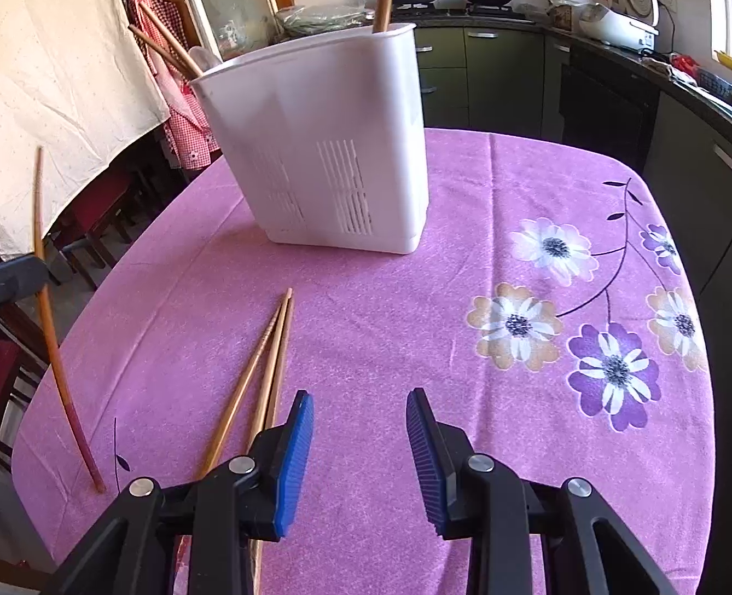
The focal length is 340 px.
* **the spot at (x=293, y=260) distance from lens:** 267 millimeters
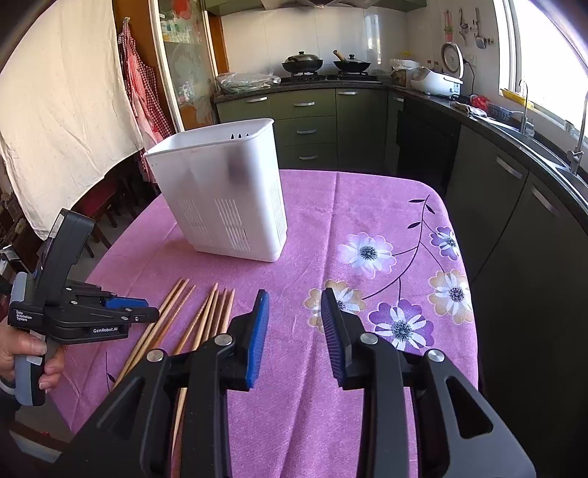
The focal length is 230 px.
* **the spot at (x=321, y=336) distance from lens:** 202 millimeters
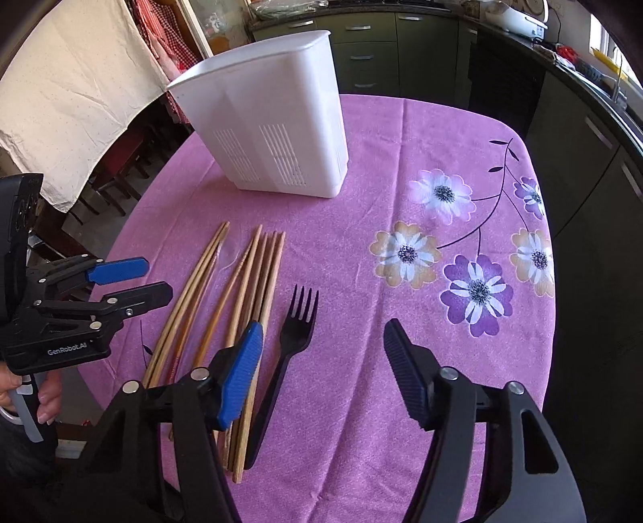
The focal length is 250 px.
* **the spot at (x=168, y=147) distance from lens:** 1813 millimeters
